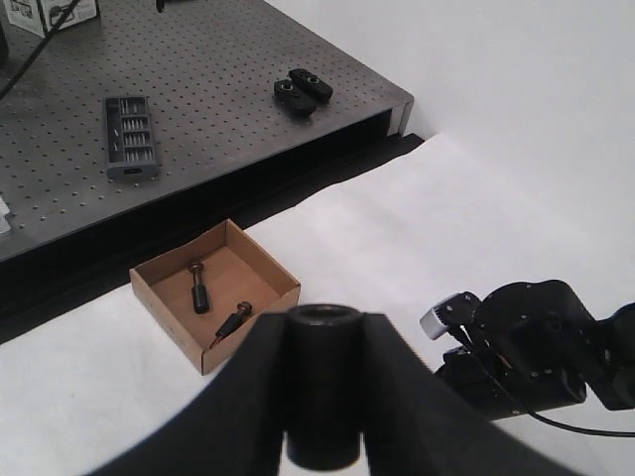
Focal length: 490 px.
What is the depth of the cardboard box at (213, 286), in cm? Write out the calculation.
Physical span ≈ 15.5 cm
Endpoints: (163, 326), (262, 249)
Span in pixels = √((262 − 163)² + (326 − 249)²) = 125 px
Depth = focal length × physical span / span in pixels = 490 × 15.5 / 125 = 60.8 cm
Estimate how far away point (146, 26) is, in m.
1.012
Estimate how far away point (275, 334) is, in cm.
10.2
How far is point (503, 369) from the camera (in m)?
0.408
